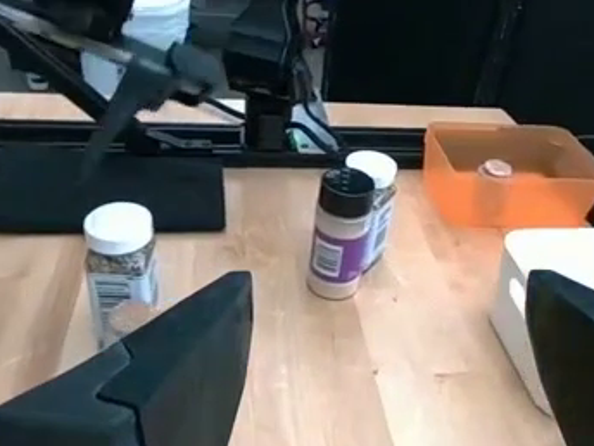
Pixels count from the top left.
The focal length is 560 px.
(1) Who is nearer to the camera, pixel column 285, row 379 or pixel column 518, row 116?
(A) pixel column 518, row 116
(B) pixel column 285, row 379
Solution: B
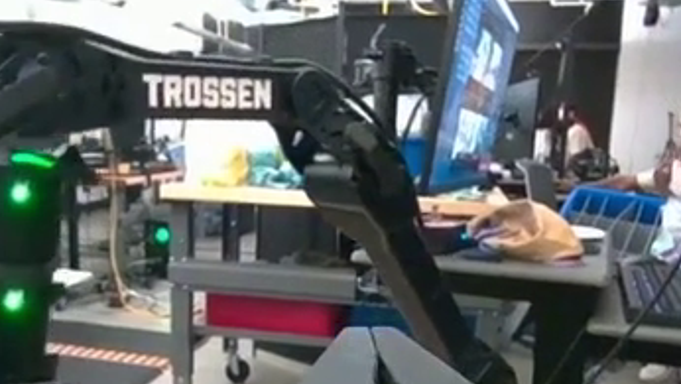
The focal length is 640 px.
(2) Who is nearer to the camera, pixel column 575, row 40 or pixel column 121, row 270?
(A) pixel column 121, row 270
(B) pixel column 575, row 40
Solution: A
